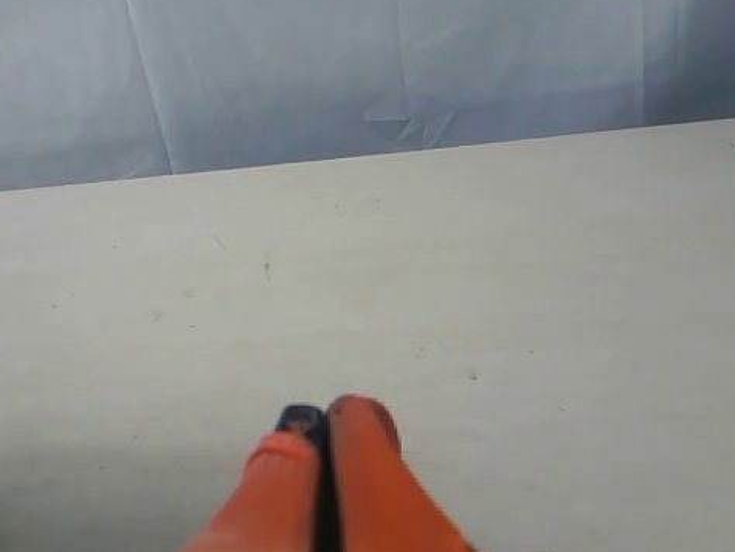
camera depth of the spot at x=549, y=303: 48.0cm.
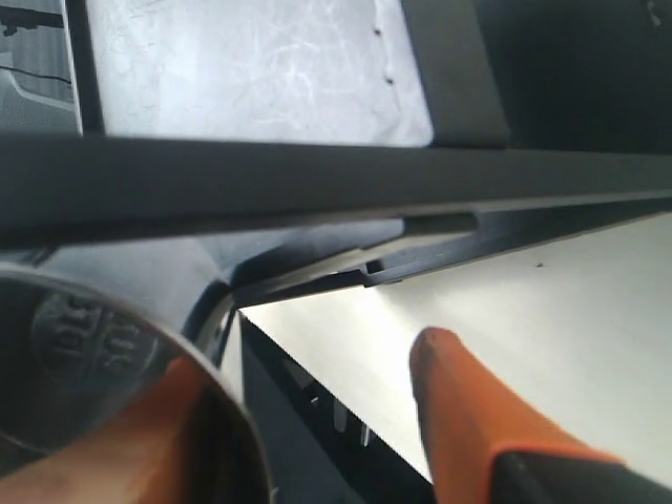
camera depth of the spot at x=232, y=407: 10.2cm.
